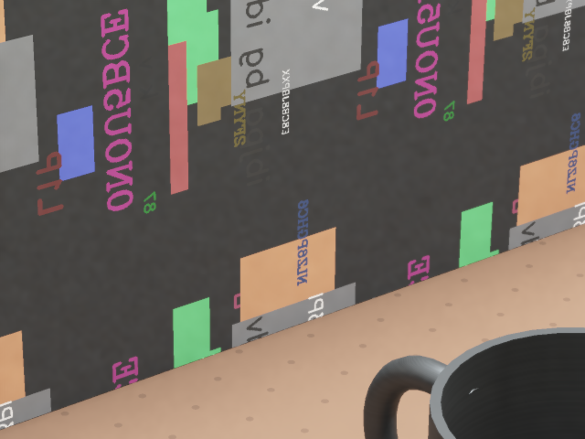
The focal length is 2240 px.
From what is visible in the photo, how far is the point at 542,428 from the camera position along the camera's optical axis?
0.652m

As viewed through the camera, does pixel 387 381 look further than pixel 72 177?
No

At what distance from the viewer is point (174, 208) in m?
0.746

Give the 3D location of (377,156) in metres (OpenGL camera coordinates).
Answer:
(0.030, 0.022, -0.792)

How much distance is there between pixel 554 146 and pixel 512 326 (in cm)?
8.0

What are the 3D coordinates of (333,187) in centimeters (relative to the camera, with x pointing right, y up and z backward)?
(1.4, 1.1, -78.6)

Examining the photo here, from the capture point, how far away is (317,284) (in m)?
0.800

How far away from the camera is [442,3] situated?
30.80 inches

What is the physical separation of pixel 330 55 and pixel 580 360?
0.168 m

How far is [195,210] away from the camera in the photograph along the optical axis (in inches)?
29.61

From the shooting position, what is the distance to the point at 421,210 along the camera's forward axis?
0.816 meters

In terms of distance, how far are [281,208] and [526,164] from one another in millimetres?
113

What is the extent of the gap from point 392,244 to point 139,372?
0.361ft

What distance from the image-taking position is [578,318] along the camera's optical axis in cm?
80.8

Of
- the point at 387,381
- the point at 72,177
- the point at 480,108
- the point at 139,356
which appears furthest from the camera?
the point at 480,108

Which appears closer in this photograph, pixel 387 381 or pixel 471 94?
pixel 387 381

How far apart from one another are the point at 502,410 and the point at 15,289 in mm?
171

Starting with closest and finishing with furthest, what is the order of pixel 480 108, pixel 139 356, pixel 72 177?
pixel 72 177 < pixel 139 356 < pixel 480 108

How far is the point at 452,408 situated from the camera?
62.4 cm

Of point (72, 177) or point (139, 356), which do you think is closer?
point (72, 177)

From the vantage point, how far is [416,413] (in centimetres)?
75.1

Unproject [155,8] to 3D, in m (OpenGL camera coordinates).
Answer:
(-0.043, 0.067, -0.710)

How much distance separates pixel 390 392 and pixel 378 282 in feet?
0.550
